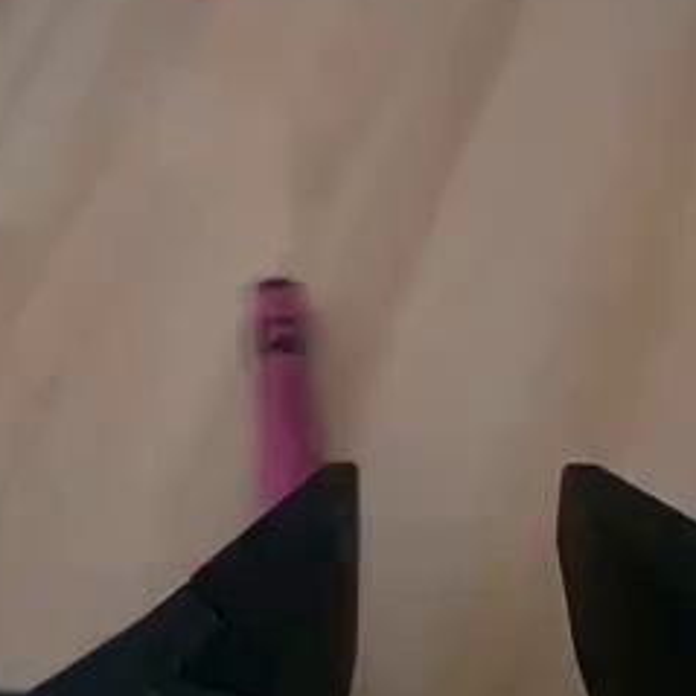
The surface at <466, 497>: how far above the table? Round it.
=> 0 centimetres
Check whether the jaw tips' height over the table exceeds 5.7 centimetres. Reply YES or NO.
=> NO
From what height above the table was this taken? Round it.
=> 13 centimetres
